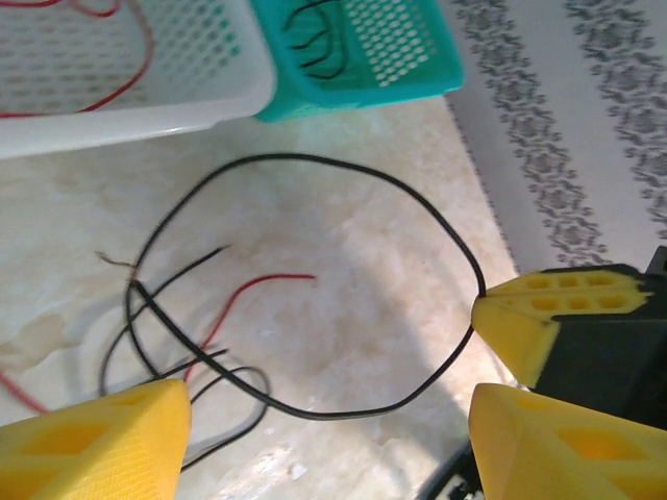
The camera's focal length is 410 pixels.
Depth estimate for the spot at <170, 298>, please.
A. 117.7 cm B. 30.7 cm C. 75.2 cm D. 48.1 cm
B
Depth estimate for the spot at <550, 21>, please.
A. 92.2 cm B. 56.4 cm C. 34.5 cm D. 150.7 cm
B
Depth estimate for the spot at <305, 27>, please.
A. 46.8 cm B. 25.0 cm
A
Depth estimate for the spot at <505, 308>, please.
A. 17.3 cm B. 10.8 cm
A
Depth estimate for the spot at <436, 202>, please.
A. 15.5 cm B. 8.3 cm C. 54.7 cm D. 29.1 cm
C
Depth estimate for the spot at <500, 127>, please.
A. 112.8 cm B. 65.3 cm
B
